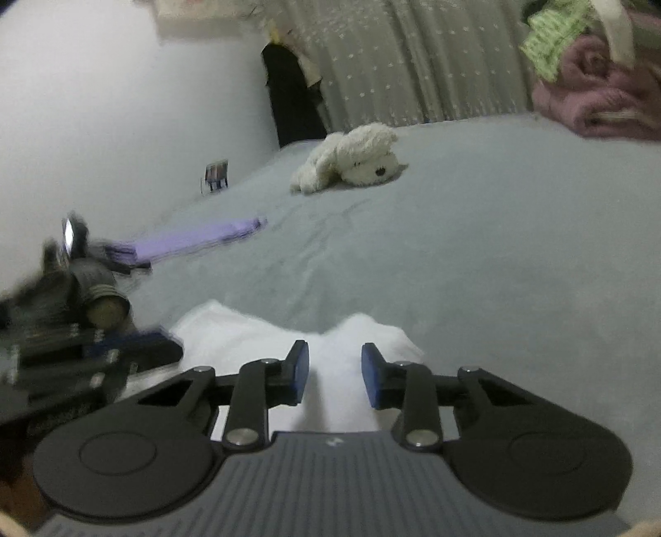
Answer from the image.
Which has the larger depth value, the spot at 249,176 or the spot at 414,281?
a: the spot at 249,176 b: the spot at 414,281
a
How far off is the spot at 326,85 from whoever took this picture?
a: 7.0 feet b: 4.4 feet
a
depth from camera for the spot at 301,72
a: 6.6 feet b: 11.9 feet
a
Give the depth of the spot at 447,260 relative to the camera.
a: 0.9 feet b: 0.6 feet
a
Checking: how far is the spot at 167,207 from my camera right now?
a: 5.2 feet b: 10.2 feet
a
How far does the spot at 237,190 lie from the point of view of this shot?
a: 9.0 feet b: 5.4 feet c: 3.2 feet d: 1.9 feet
c
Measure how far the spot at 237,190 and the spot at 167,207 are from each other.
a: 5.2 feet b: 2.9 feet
b
